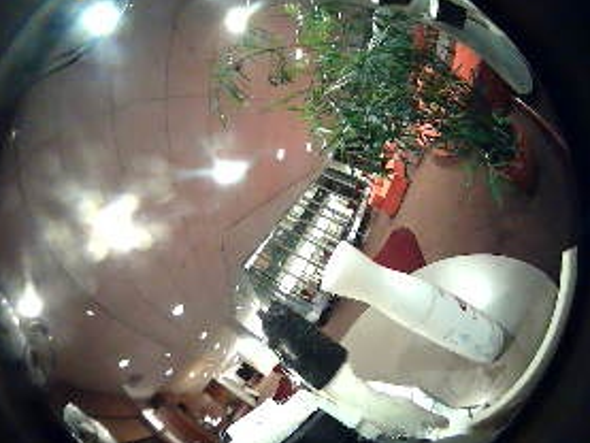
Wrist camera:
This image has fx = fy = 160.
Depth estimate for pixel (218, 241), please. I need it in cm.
323.3 cm
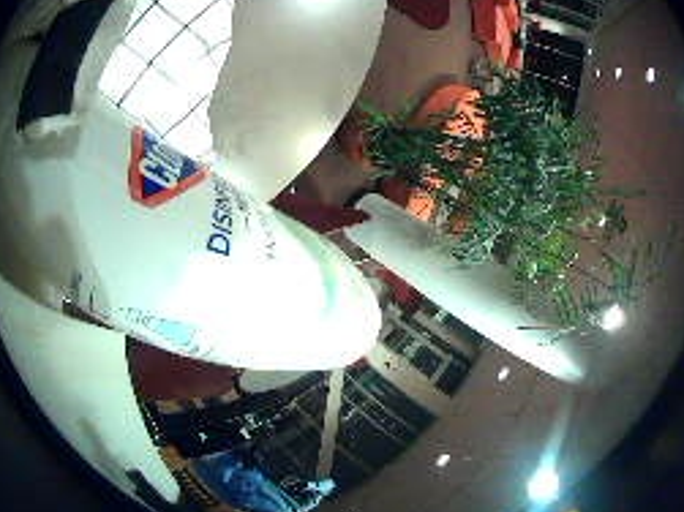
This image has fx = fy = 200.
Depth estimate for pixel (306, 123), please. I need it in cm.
31.4 cm
